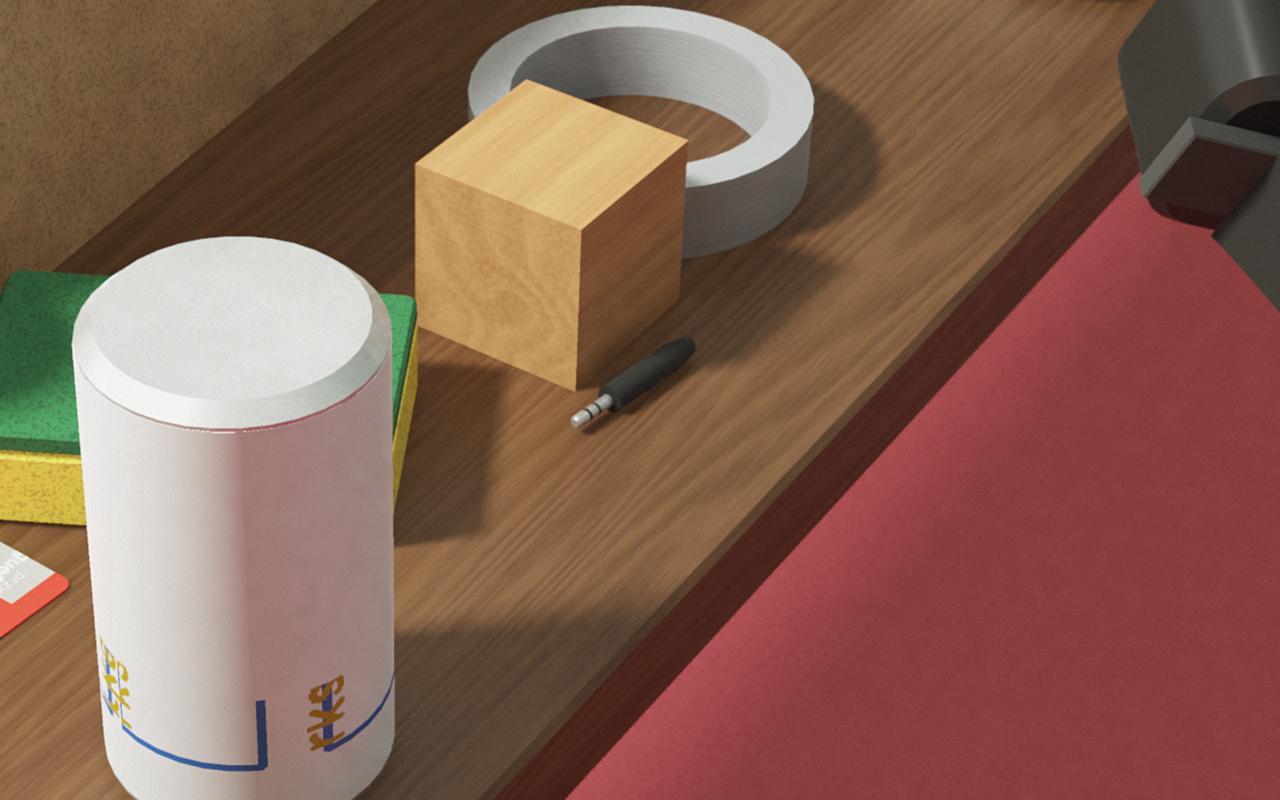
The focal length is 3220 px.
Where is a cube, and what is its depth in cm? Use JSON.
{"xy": [549, 233], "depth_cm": 82.9}
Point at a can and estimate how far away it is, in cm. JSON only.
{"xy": [240, 521], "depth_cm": 65.9}
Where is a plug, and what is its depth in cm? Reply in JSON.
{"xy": [638, 379], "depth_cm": 84.8}
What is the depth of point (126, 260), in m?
0.893
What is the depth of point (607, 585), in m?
0.792
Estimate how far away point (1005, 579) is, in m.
2.068
